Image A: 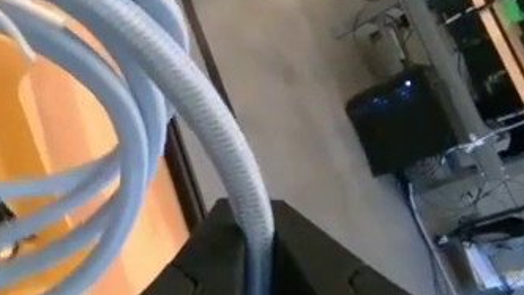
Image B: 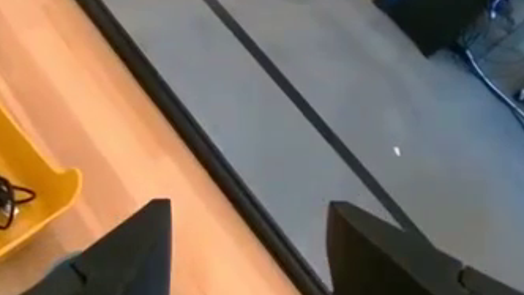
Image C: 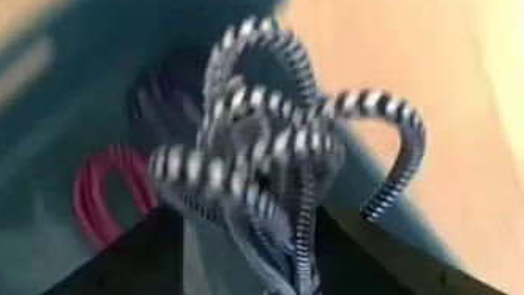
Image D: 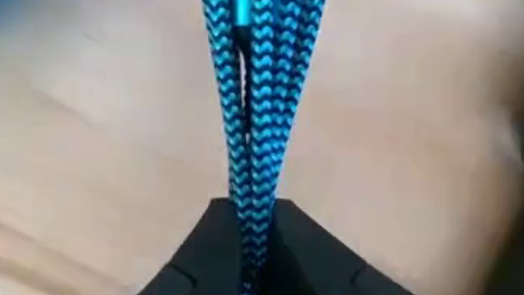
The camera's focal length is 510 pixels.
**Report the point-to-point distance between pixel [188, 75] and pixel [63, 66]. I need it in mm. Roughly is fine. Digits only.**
43

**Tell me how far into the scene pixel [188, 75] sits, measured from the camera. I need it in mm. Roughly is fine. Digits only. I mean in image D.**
176

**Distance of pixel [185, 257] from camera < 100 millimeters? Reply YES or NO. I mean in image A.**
YES

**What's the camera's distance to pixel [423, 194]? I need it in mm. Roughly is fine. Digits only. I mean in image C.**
222

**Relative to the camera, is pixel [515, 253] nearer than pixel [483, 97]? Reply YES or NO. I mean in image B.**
YES

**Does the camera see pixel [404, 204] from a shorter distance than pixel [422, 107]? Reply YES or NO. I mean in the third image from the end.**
YES

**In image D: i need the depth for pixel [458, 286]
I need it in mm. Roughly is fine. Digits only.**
196

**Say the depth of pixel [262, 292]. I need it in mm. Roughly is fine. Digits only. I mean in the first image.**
90

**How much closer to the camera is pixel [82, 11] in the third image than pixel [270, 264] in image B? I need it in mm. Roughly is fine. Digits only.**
410

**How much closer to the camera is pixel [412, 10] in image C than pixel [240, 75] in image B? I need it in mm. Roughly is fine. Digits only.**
1811

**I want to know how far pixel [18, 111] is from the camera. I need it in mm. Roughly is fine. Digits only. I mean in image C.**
167

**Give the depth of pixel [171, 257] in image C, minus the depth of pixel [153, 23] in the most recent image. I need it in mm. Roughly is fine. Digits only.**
-90

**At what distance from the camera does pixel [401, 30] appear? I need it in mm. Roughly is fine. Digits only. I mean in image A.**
3306

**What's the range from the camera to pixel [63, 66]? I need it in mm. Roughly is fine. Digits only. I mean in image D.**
168

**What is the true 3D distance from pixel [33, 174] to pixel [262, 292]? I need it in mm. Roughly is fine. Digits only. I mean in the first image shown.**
381

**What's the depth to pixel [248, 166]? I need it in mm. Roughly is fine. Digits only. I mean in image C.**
105

